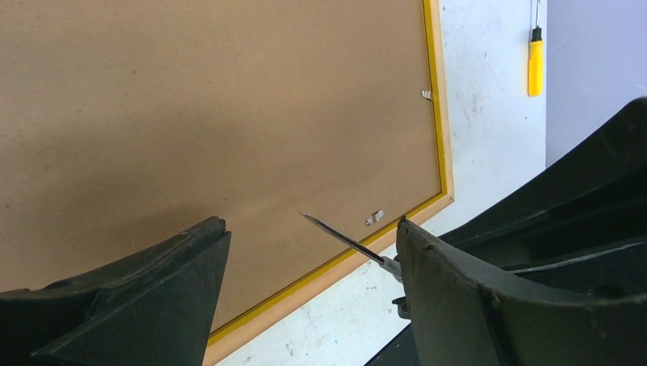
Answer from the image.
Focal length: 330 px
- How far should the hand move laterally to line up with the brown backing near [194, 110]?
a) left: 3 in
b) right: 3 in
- a) left: 3 in
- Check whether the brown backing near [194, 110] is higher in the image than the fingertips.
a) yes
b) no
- a) yes
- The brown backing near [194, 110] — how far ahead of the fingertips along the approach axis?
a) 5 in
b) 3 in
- b) 3 in
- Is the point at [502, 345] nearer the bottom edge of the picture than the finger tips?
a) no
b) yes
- b) yes
